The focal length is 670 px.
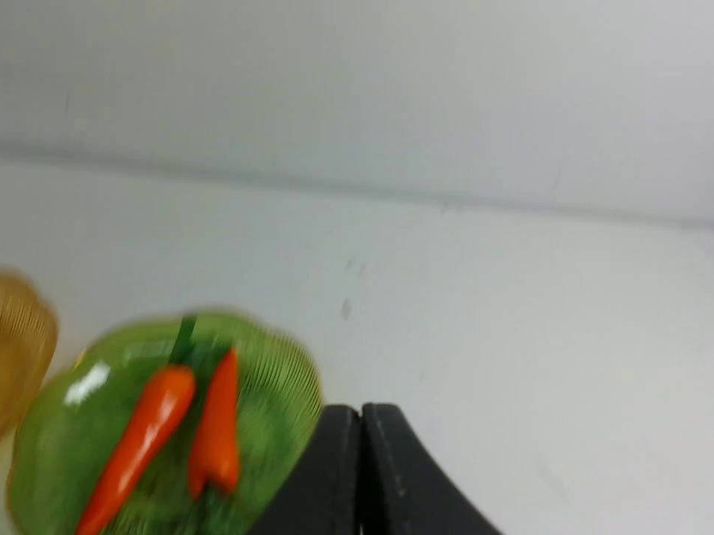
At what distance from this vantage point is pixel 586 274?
0.703 m

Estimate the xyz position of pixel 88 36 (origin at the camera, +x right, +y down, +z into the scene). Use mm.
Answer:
(-279, -241, 704)

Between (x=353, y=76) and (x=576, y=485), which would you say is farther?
(x=353, y=76)

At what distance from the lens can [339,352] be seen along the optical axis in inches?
24.34

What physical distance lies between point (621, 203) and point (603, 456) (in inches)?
13.85

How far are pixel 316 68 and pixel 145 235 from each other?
25.2cm

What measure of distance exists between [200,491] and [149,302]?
0.724 ft

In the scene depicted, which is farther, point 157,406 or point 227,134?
point 227,134

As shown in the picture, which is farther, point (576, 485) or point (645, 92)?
point (645, 92)

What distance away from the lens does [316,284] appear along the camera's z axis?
67.7 centimetres

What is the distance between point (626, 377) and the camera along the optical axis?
0.612 m

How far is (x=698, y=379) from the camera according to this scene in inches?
24.18

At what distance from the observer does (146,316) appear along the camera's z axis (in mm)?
636

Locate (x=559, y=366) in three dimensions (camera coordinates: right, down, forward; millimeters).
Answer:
(184, 90, 618)

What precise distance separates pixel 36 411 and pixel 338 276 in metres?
0.301

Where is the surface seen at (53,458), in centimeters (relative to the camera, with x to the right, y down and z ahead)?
(-23.0, 14.5, 50.6)

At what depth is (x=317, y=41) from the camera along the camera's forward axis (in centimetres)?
67.7

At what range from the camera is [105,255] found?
691 millimetres

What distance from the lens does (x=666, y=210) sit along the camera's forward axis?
788 mm

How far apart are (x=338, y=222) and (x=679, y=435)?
0.387 meters

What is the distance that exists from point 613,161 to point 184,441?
547 millimetres
